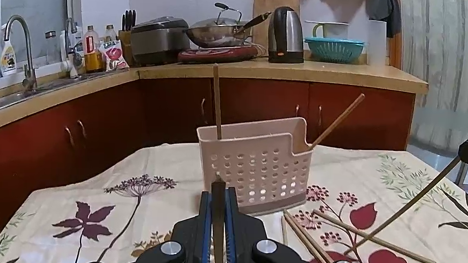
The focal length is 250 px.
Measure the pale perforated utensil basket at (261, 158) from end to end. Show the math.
Actual span ≈ 15.5 cm
Endpoints: (252, 122), (261, 213)
Apparent span = √((261 - 252)² + (213 - 122)²) = 91 px
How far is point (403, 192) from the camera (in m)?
0.405
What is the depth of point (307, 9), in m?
1.140
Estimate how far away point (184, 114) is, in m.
1.024
